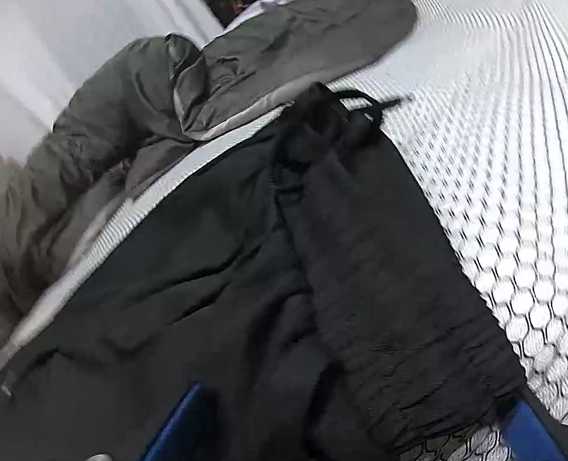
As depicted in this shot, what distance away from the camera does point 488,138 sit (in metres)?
0.19

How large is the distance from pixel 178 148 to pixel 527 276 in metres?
0.83

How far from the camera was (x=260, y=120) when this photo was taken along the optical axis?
637 mm

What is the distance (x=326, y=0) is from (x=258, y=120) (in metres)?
0.52

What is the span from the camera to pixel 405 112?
28.3 cm

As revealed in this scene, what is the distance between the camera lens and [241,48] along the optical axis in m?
0.92

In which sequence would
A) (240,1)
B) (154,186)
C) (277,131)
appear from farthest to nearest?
(240,1)
(154,186)
(277,131)

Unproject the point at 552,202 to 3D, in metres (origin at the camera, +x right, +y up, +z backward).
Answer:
(0.113, 0.016, -0.129)

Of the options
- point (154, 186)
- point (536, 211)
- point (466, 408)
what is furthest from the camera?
point (154, 186)

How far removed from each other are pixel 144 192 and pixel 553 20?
2.732 feet

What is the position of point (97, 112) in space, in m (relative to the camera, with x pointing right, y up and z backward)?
(-0.544, 0.348, -0.938)

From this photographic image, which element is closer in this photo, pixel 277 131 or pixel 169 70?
pixel 277 131

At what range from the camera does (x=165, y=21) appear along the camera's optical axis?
1.68 metres

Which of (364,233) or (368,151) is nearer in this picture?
(364,233)

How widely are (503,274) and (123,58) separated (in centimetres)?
103.9

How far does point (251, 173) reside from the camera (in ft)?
0.98

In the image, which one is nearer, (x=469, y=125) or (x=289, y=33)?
(x=469, y=125)

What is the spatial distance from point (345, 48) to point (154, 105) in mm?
480

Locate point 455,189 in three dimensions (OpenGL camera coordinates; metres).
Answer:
(0.084, 0.022, -0.170)

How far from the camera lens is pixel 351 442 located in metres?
0.10

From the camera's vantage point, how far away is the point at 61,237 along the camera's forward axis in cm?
85.1

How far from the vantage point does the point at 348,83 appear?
486 millimetres

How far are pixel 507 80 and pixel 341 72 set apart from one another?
1.079 feet
